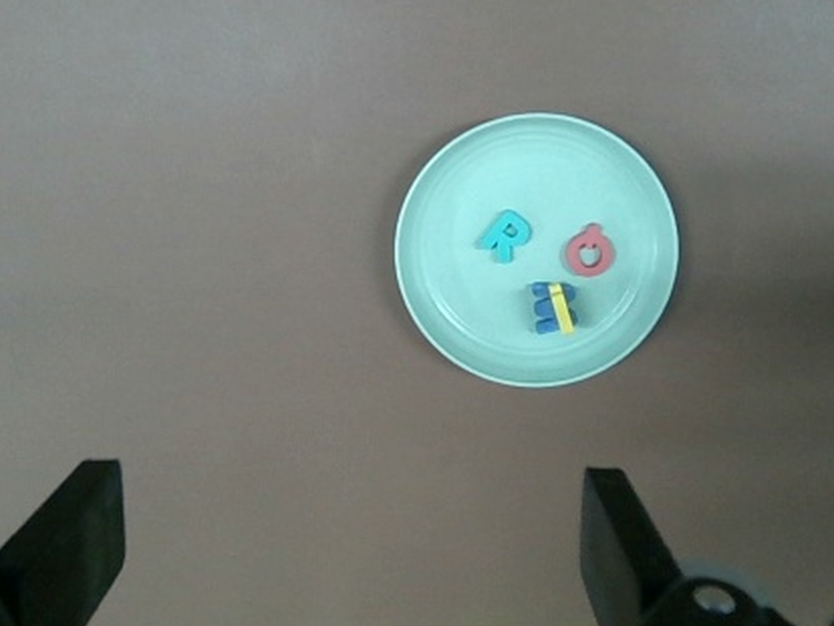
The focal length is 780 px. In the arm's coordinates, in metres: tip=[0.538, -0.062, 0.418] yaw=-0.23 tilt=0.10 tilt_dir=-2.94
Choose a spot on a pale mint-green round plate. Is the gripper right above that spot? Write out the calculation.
Pale mint-green round plate: pixel (561, 172)
Spot straight below the gripper: (441, 222)
Error right in the picture ≈ 0.087 m
Error up in the picture ≈ 0.036 m
Picture right, in the arm's axes = (cos(yaw), sin(yaw)) = (cos(-0.23), sin(-0.23)) = (0.974, -0.228)
Picture up, in the arm's axes = (-sin(yaw), cos(yaw)) = (0.228, 0.974)
Move = error right * picture right + error up * picture up = 0.087 * (0.974, -0.228) + 0.036 * (0.228, 0.974) = (0.093, 0.015) m
New position = tip + move = (0.538, -0.062) + (0.093, 0.015) = (0.631, -0.047) m
Length of the move = sqrt(0.093^2 + 0.015^2) = 0.094 m
Lined up (within 0.02 m)? 0.094 >= 0.02, so no
